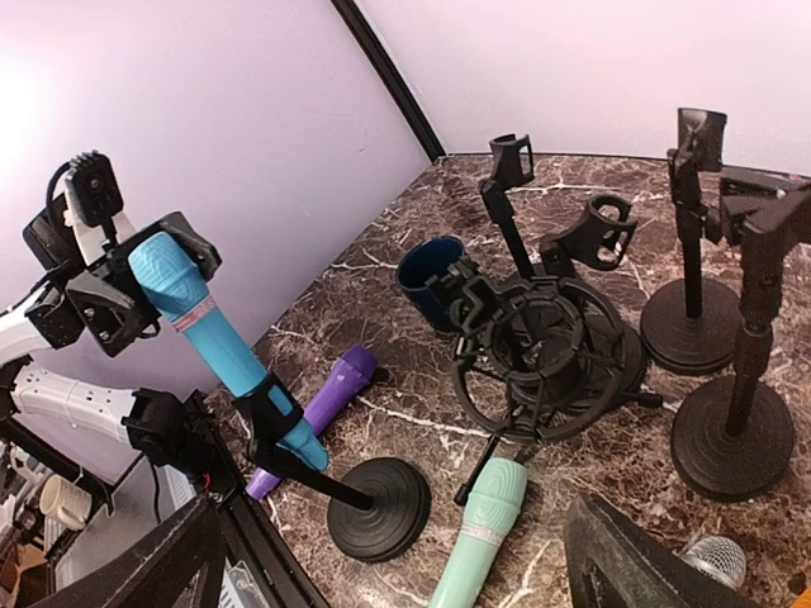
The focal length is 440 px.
Question: How far to the side of the end effector does the round-base stand at (375, 535) lie in cm? No need to be exact. Return JSON. Positive means right.
Answer: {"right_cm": -2}

Question: Ignoring left-right and up-down, how far ahead of the fingers along the tool axis is the round-base stand at (375, 535) in cm? No need to be exact. Return JSON.
Answer: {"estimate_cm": 18}

